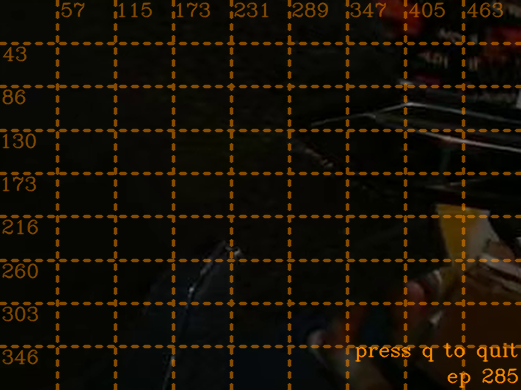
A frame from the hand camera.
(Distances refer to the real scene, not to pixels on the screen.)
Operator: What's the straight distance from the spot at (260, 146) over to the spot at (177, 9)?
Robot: 1.6 inches
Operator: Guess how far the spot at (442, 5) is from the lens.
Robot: 36.0 inches
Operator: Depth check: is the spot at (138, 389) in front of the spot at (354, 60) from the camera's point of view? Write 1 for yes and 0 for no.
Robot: 1
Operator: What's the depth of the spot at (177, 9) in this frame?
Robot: 6.1 inches
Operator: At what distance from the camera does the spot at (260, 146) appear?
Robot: 6.6 inches
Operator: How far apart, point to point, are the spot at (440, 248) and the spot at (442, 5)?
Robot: 32.4 inches
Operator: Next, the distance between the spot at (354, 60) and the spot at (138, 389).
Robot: 4.3 inches
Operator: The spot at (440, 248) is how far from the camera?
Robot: 7.0 inches
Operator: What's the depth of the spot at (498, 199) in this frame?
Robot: 6.7 inches
